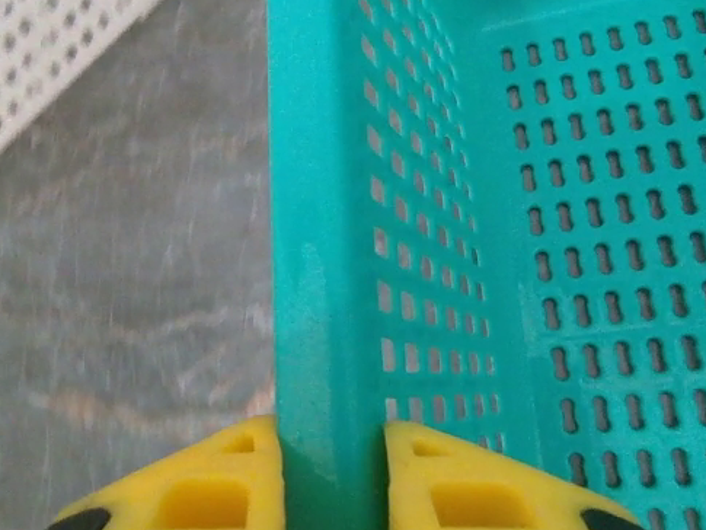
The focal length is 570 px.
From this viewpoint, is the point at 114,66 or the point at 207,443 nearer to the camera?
the point at 207,443

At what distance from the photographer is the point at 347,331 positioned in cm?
8.3

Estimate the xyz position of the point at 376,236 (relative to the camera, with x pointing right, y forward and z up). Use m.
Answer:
(0.004, 0.100, 0.005)

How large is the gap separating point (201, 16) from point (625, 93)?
0.557 feet

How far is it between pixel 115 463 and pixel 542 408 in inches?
5.87

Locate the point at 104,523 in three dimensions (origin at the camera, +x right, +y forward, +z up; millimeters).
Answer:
(-27, 63, -28)

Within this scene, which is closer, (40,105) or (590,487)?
(590,487)

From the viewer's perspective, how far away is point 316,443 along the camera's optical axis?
0.079m

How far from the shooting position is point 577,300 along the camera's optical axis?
171mm

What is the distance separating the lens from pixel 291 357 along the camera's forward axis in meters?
0.083

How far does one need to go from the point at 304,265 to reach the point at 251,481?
0.101 feet

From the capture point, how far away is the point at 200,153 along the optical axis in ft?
0.733

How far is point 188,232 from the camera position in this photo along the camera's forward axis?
0.717 feet

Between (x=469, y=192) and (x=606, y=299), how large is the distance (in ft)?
0.168

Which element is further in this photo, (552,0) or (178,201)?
(178,201)

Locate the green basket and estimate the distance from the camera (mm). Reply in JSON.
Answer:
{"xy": [309, 150], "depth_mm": 90}

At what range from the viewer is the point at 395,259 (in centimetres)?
10.7

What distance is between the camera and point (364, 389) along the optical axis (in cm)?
8.4
